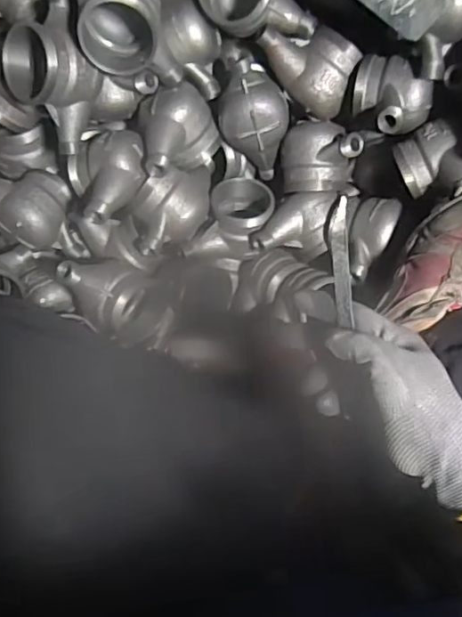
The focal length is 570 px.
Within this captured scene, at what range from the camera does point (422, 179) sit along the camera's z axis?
0.616 m

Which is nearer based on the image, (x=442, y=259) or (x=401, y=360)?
(x=401, y=360)

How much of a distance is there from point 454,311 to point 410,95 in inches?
9.73

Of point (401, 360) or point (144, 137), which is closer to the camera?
point (401, 360)

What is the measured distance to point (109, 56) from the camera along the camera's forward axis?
1.937 feet

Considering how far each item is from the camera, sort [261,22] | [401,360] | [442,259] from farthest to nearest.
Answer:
[261,22] → [442,259] → [401,360]

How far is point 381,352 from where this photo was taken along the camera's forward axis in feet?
1.164

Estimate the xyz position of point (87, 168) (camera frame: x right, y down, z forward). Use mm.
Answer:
(-162, -158, 661)

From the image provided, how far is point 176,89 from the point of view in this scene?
25.66 inches

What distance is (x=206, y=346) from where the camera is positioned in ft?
2.309

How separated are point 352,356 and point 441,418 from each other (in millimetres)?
66

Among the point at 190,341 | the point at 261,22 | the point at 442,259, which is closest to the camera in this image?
the point at 442,259

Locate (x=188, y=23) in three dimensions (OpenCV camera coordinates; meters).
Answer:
(-0.046, -0.312, 0.643)

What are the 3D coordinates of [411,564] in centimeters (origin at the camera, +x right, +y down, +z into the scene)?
(18.0, 25.5, 55.1)

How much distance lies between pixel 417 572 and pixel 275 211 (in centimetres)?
42.4

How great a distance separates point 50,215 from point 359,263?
36.7 centimetres

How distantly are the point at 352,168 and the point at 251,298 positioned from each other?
0.208 meters

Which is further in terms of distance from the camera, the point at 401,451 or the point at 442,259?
the point at 442,259

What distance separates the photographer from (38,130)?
0.717 metres

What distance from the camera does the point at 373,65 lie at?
2.039 ft

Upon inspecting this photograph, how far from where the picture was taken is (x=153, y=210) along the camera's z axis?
0.664m

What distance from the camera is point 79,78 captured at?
60.7cm

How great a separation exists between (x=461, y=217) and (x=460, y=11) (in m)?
0.191
